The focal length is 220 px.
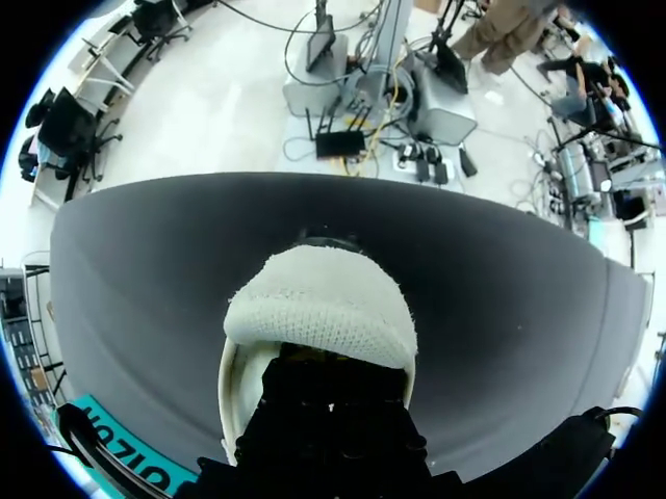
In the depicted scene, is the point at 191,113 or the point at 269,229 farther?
the point at 191,113

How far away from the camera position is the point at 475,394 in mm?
143

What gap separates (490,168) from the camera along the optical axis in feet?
3.00

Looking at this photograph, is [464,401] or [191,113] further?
[191,113]

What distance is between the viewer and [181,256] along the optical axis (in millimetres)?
154

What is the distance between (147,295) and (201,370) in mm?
89

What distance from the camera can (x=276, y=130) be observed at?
0.92 metres

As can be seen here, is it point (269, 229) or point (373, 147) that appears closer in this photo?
point (269, 229)

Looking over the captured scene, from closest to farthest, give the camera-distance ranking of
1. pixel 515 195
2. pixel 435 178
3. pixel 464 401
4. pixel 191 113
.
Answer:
1. pixel 464 401
2. pixel 435 178
3. pixel 515 195
4. pixel 191 113

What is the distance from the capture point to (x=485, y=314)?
5.79 inches

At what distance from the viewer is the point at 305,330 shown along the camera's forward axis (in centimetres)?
6.5

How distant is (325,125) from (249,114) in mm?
493

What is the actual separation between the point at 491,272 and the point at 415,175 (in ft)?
2.46

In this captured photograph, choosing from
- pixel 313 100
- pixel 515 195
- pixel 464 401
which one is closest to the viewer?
pixel 464 401

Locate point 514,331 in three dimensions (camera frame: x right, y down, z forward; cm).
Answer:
(17.0, 7.2, 14.6)

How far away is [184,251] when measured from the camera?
6.06 inches

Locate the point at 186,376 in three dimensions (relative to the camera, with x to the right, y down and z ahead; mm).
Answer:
(-138, 114, 148)

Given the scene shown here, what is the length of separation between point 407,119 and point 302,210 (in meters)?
0.90

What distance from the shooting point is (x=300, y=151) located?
82.5 cm

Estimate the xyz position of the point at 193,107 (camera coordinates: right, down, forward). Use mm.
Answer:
(-936, -982, 987)

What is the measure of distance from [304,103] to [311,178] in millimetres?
767

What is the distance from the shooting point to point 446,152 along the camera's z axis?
79.1 centimetres
